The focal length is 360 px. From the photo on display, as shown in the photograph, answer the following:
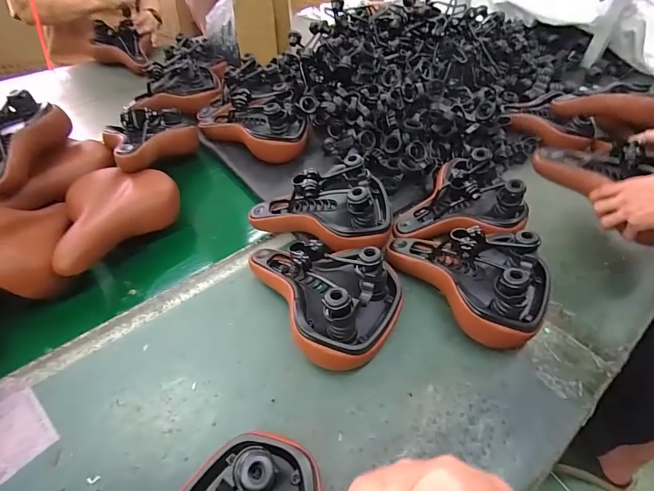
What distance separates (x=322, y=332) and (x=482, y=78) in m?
0.923

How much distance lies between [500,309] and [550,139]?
56.8 cm

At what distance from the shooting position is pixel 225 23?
44.59 inches

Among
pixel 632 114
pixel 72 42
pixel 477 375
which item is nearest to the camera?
pixel 477 375

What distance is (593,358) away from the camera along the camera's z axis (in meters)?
0.531

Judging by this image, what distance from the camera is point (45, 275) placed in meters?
0.563

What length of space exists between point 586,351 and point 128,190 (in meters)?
0.786

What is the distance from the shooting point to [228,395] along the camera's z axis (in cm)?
49.1

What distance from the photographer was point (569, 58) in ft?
3.977

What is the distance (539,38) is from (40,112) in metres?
1.521

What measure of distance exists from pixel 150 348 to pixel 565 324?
648 millimetres

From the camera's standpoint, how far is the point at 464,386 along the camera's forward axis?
0.504 meters

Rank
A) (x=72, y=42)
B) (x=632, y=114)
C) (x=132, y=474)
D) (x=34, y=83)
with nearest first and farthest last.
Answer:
1. (x=132, y=474)
2. (x=632, y=114)
3. (x=34, y=83)
4. (x=72, y=42)

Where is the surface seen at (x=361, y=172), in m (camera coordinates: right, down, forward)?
(0.062, -0.130, 0.641)

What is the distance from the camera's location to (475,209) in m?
0.676

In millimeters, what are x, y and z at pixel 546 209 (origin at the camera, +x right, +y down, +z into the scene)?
(469, -77, 767)

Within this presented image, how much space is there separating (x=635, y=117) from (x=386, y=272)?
28.75 inches

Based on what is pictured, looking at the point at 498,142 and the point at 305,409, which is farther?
the point at 498,142

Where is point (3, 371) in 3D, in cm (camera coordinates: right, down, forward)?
(-47.6, 18.5, 52.8)

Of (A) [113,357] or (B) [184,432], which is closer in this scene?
(B) [184,432]

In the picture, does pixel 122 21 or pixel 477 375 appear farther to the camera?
pixel 122 21

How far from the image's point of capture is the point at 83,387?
1.618 feet

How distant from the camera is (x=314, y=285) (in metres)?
0.554
